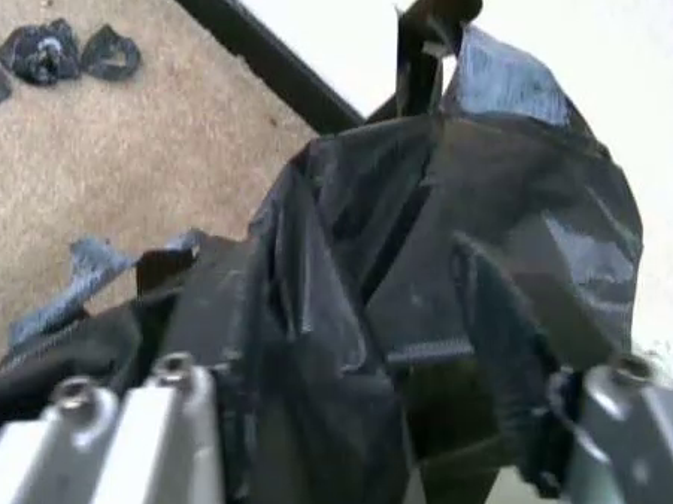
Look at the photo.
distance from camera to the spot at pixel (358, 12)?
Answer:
About 48.0cm from the camera.
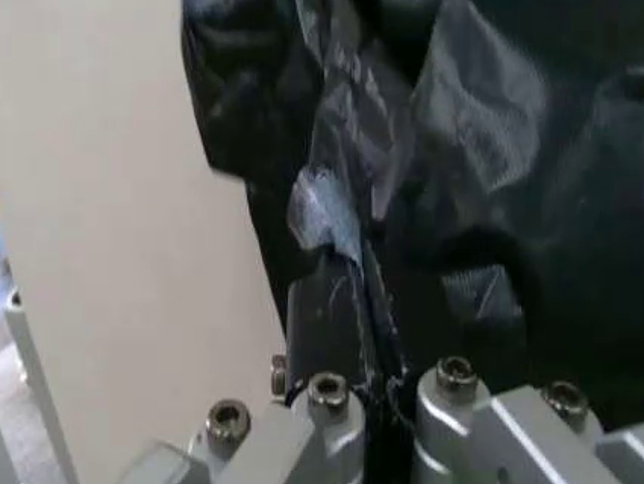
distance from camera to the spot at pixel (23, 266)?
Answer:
About 50.4cm from the camera.
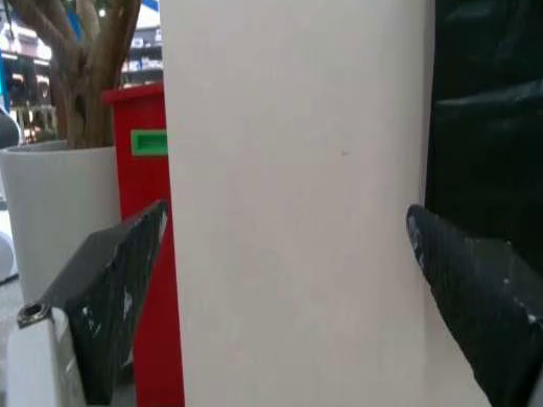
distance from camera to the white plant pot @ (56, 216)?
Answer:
About 77.4cm from the camera.
